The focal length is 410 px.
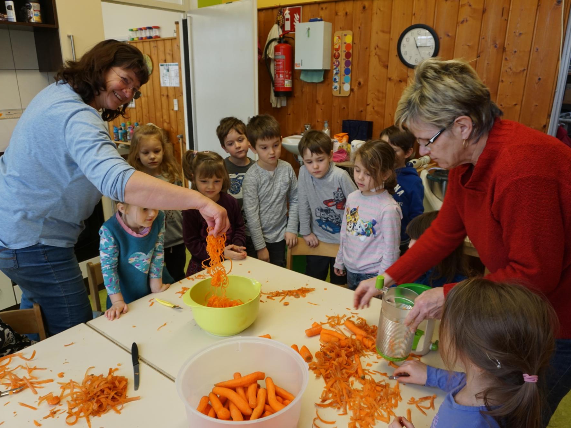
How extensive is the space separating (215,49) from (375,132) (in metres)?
1.91

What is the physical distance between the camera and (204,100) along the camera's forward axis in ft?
15.2

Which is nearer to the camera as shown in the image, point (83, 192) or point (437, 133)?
point (437, 133)

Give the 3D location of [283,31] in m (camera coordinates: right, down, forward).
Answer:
(-0.02, -2.07, 4.62)

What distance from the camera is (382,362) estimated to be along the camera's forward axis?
1174 mm

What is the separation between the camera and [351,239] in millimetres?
2043

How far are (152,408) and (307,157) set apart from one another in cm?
157

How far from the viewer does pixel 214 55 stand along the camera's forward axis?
436 centimetres

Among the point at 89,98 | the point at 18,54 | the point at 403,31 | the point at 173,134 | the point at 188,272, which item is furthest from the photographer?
the point at 173,134

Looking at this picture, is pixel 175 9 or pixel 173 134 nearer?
pixel 175 9

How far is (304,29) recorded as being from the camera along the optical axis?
429 cm

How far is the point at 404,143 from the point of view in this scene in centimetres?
263

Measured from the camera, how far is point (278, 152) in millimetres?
2425

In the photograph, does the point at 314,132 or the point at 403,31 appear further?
the point at 403,31

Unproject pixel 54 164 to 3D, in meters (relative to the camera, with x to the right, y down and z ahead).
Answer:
(-0.79, -0.17, 1.41)

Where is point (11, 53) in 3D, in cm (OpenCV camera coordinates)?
(-201, -118, 303)

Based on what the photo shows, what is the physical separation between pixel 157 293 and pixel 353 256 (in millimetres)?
960

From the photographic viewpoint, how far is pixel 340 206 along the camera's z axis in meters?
2.37

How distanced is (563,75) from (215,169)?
297 centimetres

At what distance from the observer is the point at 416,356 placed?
1190mm

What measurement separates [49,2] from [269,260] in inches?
91.1

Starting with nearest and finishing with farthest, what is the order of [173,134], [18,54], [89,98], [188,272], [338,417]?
[338,417] → [89,98] → [188,272] → [18,54] → [173,134]

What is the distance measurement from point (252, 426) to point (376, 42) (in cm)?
401
